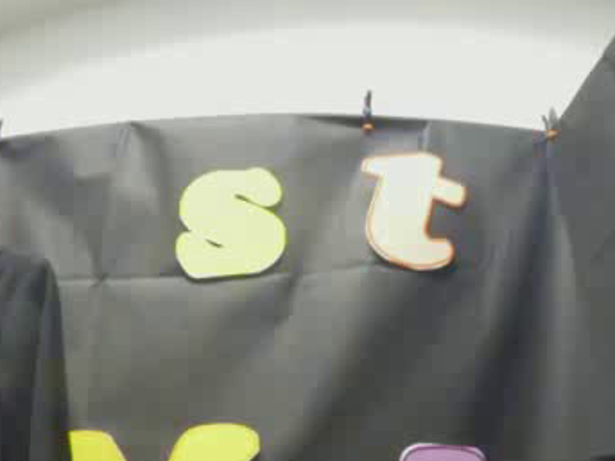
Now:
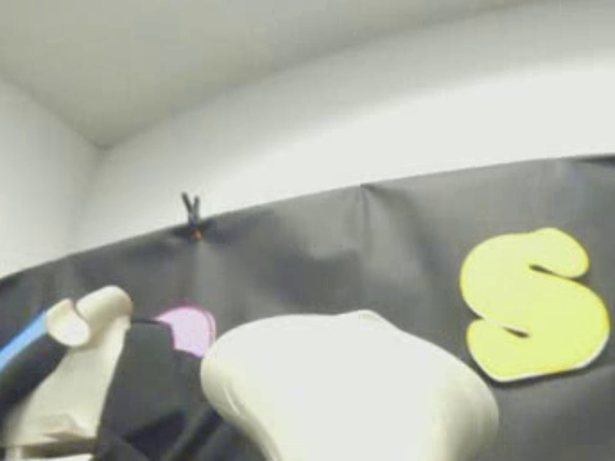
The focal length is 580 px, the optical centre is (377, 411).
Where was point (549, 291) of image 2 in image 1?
[245, 215]
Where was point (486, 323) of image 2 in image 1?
[192, 235]
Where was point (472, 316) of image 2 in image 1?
[183, 229]
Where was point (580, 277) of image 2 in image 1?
[271, 206]
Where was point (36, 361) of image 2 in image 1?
out of view
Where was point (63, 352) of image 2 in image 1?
out of view
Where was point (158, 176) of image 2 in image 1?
out of view
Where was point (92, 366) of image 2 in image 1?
out of view
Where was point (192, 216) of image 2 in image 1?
out of view
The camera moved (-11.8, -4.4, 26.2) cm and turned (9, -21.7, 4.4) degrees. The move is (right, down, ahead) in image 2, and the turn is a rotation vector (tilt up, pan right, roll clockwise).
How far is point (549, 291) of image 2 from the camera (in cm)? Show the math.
In image 1: (245, 215)
Lens distortion: too large to triangulate
Depth ≈ 74.7 cm
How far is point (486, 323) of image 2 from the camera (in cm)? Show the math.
In image 1: (192, 235)
Lens distortion: too large to triangulate
Depth ≈ 75.9 cm
